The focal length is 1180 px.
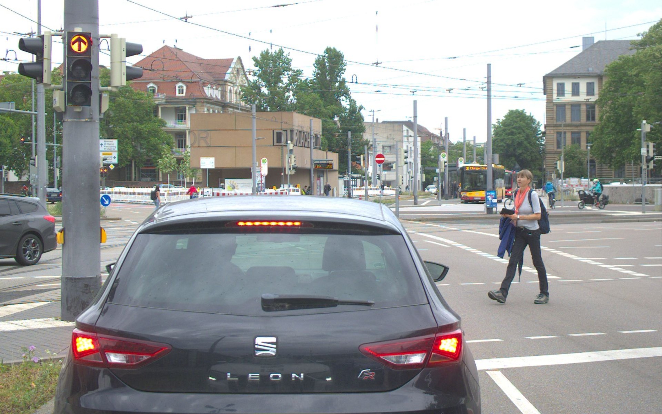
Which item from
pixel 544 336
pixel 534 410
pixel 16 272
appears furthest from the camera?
pixel 16 272

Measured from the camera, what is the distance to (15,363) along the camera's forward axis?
9954 mm

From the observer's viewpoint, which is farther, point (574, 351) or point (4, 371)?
point (574, 351)

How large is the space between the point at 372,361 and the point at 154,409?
0.82 m

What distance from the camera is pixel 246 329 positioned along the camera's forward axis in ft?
14.4

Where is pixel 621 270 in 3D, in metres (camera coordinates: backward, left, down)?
(-22.69, -5.62, 1.29)

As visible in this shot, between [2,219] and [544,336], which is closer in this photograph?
[544,336]

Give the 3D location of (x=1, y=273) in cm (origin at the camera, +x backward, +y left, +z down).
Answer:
(-2149, 594, 128)

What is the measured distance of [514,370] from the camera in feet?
32.7

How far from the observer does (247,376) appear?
4318 millimetres

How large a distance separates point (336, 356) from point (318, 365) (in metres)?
0.07

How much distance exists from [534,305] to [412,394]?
11.6 metres

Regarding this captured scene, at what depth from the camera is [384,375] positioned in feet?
14.4

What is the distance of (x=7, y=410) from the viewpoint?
290 inches

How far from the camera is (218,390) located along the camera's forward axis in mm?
4306

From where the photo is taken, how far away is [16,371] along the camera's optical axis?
910cm

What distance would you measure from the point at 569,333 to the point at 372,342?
8.72 metres

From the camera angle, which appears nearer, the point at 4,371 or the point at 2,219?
the point at 4,371

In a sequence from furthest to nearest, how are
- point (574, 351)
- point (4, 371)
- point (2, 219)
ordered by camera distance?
point (2, 219) > point (574, 351) > point (4, 371)

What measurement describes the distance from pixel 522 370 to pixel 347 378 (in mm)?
5889

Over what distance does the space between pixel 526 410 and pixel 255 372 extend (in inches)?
163

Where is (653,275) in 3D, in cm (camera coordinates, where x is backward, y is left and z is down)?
(-2184, -601, 132)

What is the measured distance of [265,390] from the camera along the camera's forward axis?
4.35 metres
